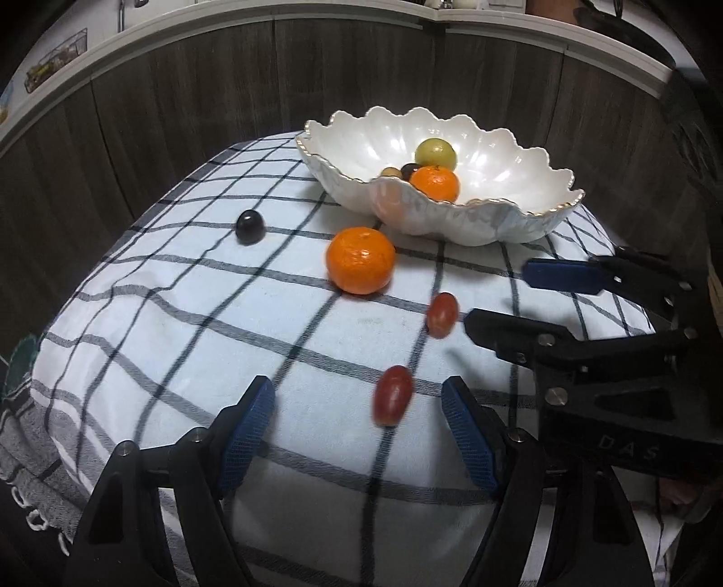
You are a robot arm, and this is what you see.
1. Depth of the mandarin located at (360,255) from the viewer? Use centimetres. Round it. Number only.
16
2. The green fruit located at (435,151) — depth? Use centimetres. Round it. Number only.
25
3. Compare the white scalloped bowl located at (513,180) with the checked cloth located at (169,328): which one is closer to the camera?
checked cloth
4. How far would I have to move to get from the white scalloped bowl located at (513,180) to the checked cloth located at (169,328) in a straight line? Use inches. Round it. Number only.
15
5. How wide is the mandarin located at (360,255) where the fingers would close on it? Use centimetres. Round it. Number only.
4
